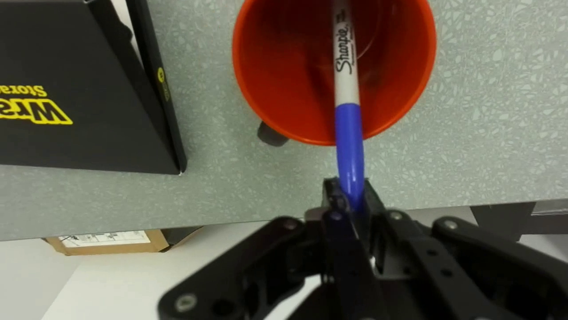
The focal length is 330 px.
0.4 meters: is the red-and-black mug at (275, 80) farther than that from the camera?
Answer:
no
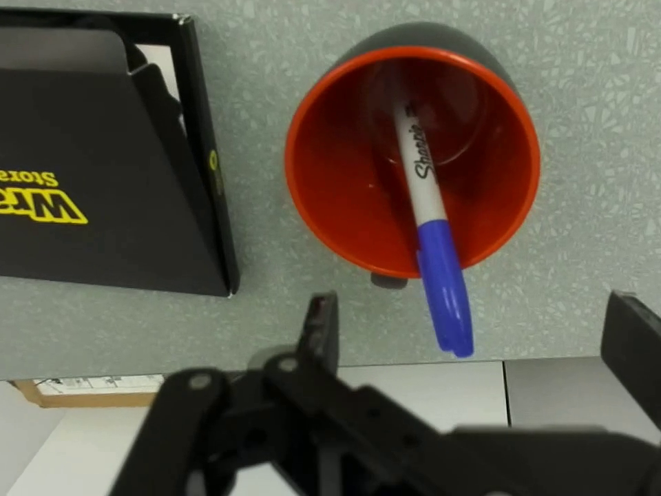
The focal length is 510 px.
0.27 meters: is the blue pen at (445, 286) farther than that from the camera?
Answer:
no
